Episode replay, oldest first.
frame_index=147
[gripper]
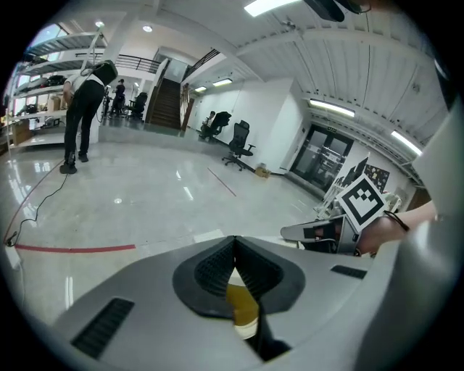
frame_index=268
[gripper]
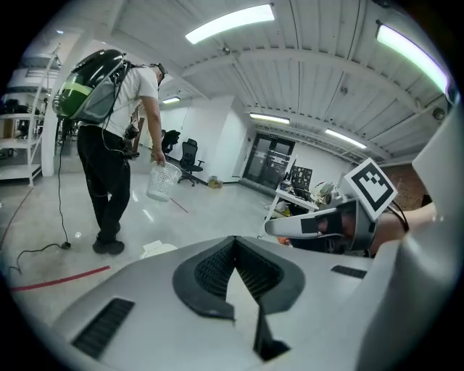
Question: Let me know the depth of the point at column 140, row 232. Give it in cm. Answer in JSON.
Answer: {"answer_cm": 87}

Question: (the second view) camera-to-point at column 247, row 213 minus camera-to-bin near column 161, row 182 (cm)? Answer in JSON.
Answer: {"answer_cm": 146}

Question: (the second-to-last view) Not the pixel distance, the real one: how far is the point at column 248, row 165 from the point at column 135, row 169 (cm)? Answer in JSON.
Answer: {"answer_cm": 261}

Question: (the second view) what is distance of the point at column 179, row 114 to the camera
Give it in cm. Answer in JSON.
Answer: {"answer_cm": 366}

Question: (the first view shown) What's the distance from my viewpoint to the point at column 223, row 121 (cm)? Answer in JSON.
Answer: {"answer_cm": 315}

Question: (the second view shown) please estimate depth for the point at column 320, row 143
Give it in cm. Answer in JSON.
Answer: {"answer_cm": 342}

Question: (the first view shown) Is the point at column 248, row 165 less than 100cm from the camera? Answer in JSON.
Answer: {"answer": false}

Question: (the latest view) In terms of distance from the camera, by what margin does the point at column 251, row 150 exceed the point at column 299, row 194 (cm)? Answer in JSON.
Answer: {"answer_cm": 358}

